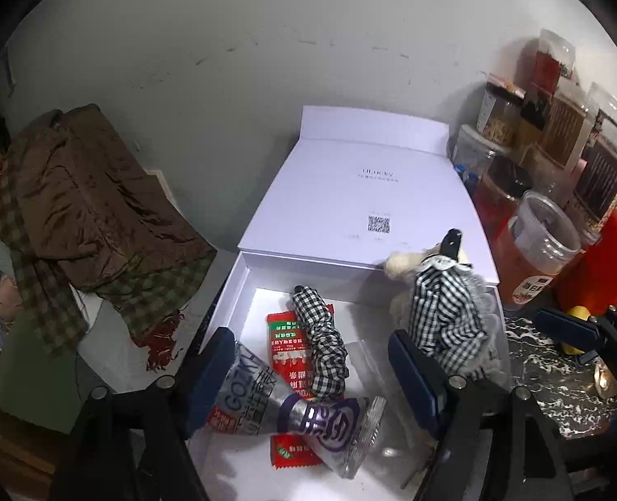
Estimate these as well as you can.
<question>State how much farther from the camera the open white box located at column 236, row 290 is than the surface at column 420, row 387.</question>
<answer>It's 0.126 m farther away.</answer>
<question>Depth to the surface at column 435, row 341, please.</question>
<answer>The depth is 0.124 m.</answer>
<question>I'm trying to figure out if the surface at column 304, row 271 or the surface at column 150, row 286 is closer to the camera. Which?</question>
<answer>Pretty sure it's the surface at column 304, row 271.</answer>
<question>Farther one, the surface at column 344, row 76 or the surface at column 150, row 337?</question>
<answer>The surface at column 150, row 337 is further away.</answer>
<question>How far away from the viewer does the surface at column 378, row 61 sit?</question>
<answer>The camera is 0.273 m from the surface at column 378, row 61.</answer>
<question>In the actual world, the open white box located at column 236, row 290 is how far from the surface at column 344, row 76?</question>
<answer>Best guess: 0.334 m.</answer>
